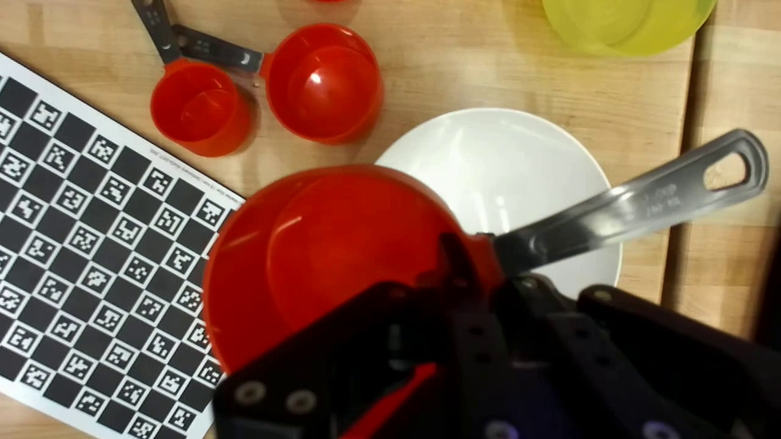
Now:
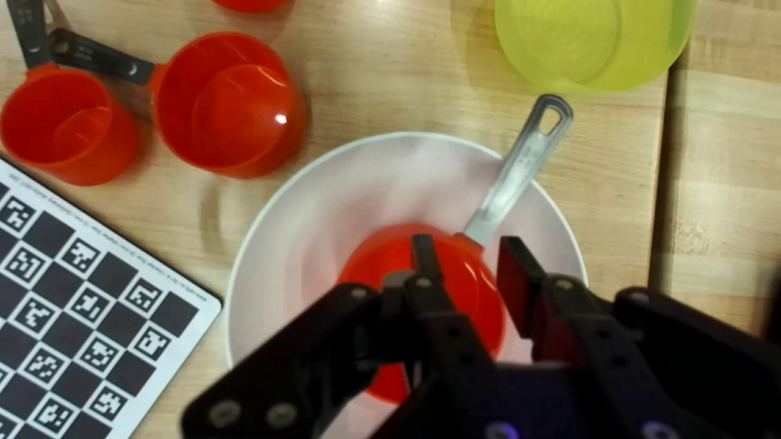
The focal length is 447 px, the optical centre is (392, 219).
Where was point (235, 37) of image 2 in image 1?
[327, 27]
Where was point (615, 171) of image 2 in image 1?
[645, 121]
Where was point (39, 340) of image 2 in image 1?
[185, 279]
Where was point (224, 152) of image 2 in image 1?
[316, 123]
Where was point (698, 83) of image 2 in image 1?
[724, 37]
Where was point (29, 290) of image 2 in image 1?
[174, 241]
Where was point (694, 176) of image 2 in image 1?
[715, 123]
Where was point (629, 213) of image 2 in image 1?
[657, 158]
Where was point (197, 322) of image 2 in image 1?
hidden
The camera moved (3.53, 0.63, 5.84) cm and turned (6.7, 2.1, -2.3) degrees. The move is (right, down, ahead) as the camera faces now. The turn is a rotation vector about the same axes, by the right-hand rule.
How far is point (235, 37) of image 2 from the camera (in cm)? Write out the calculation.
Match in image 1: (327, 27)
Lens distortion: small
With the camera's turn undone = (327, 27) rotated by (-6.7, -2.1, 2.3) degrees = (320, 83)
Parallax in x = 320 - 235 = 85 px
Pixels from centre = 320 - 392 = -72 px
Depth = (focal length · move right - pixels from centre · move ahead) / parallax = (447 · 3.53 - (-72) · 5.84) / 85 = (1577.91 - (-420.48)) / 85 = 1998.39 / 85 = 23.5 cm
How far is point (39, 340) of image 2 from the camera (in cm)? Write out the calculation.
Match in image 1: (185, 279)
Lens distortion: small
With the camera's turn undone = (185, 279) rotated by (-6.7, -2.1, 2.3) degrees = (156, 326)
Parallax in x = 156 - 39 = 117 px
Pixels from centre = 156 - 392 = -236 px
Depth = (focal length · move right - pixels from centre · move ahead) / parallax = (447 · 3.53 - (-236) · 5.84) / 117 = (1577.91 - (-1378.24)) / 117 = 2956.15 / 117 = 25.3 cm
